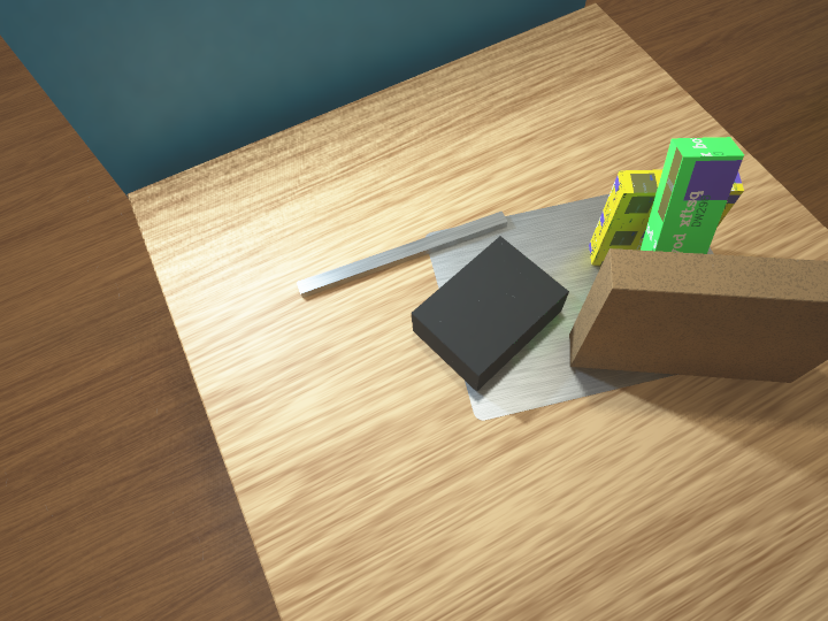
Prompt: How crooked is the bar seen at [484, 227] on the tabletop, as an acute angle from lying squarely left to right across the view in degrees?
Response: 21°

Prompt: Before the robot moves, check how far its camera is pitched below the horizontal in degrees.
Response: 64°

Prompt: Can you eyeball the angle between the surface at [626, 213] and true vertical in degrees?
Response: 0°

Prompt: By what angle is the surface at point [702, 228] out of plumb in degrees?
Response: 21°

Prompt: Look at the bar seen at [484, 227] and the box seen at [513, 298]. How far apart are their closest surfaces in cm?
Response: 4.0 cm

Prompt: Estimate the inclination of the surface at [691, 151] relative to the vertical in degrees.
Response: 71°

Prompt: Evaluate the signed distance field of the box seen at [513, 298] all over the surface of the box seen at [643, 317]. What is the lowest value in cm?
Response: 2.7 cm

